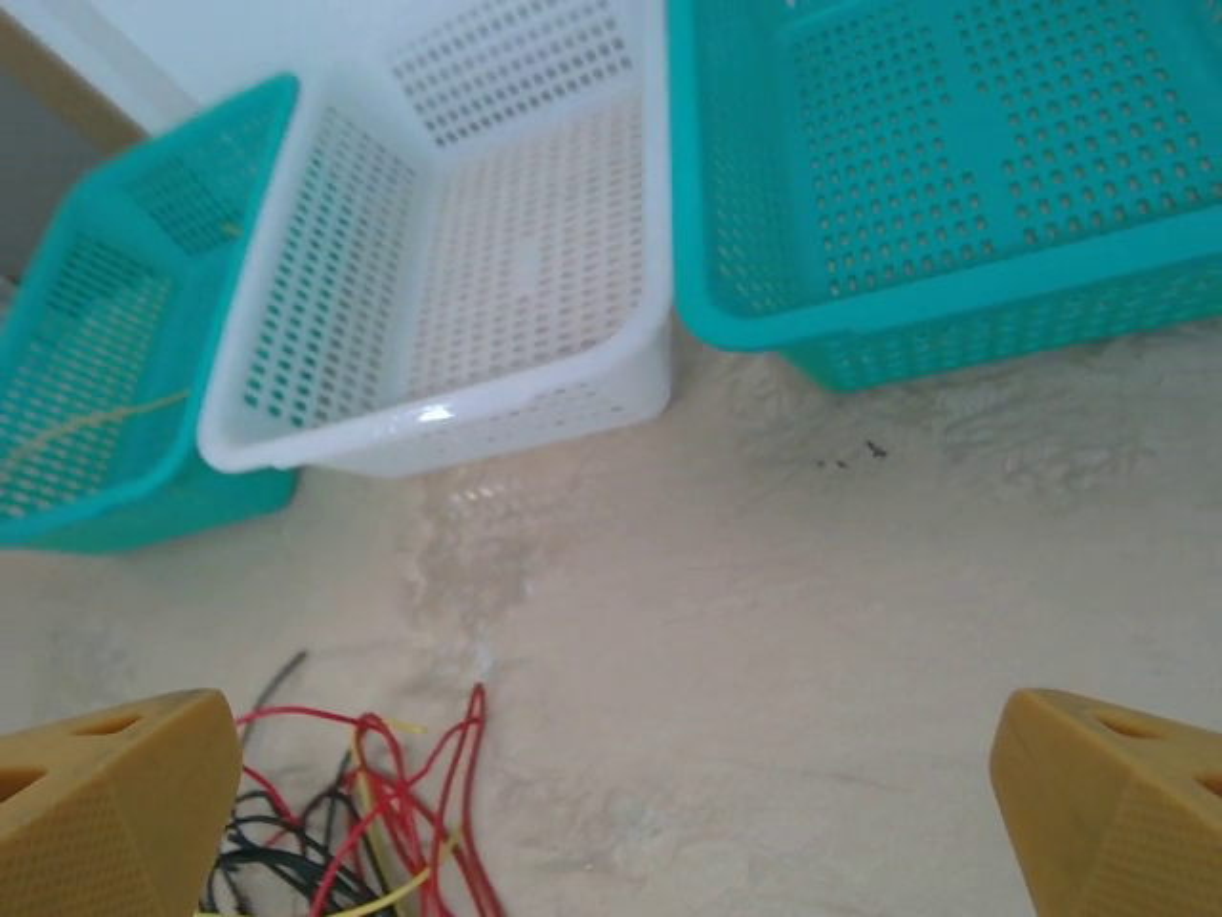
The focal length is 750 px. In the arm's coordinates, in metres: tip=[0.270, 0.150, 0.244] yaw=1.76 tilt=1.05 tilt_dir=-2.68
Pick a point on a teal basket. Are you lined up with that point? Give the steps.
Teal basket: at (923, 186)
Going straight down, the gripper lands at: (882, 833)
Error right in the image ≈ 0.072 m
Error up in the image ≈ 0.298 m
Image right, in the arm's axes = (cos(yaw), sin(yaw)) = (cos(1.76), sin(1.76)) = (-0.188, 0.982)
Image up, in the arm's axes = (-sin(yaw), cos(yaw)) = (-0.982, -0.188)
Move = error right × image right + error up × image up = 0.072 × (-0.188, 0.982) + 0.298 × (-0.982, -0.188) = (-0.306, 0.015) m
Goal = tip + move = (0.270, 0.150) + (-0.306, 0.015) = (-0.036, 0.165) m
Length of the move = √((-0.306)² + 0.015²) = 0.306 m
Lined up (within 0.02 m)? 0.306 ≥ 0.02, so no
